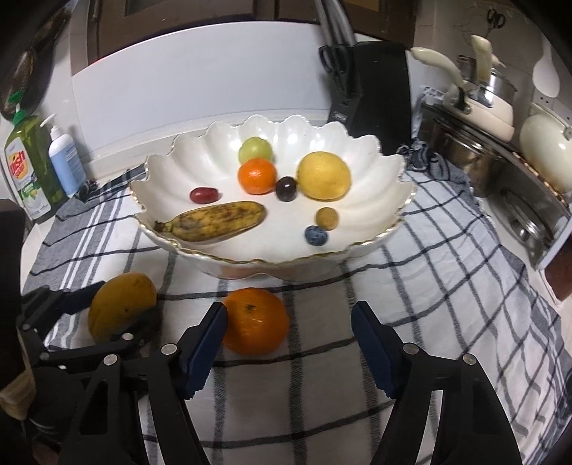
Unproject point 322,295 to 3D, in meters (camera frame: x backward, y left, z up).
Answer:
(-0.176, -0.027, -0.041)

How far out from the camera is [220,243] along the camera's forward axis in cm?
19.6

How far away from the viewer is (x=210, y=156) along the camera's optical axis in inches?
10.97

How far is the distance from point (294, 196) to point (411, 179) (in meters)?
0.229

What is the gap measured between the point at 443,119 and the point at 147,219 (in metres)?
0.512

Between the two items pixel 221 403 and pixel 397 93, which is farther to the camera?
pixel 397 93

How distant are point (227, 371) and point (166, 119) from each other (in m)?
0.418

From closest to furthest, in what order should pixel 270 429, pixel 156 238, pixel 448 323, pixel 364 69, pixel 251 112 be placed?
1. pixel 270 429
2. pixel 156 238
3. pixel 448 323
4. pixel 364 69
5. pixel 251 112

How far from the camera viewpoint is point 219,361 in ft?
0.442

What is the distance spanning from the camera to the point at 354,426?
0.344 ft

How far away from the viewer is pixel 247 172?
0.234 m

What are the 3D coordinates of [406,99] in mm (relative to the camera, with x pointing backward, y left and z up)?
(-278, -201, 251)

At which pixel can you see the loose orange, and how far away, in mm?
(256, 321), 123 mm

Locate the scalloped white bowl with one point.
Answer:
[375, 228]

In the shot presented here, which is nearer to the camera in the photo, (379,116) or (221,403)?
(221,403)

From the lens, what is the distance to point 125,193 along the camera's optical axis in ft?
0.907

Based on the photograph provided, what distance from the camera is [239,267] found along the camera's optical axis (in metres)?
0.120

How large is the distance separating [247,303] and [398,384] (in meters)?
0.094

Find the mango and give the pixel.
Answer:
(122, 305)

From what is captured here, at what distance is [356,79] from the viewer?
0.828 ft
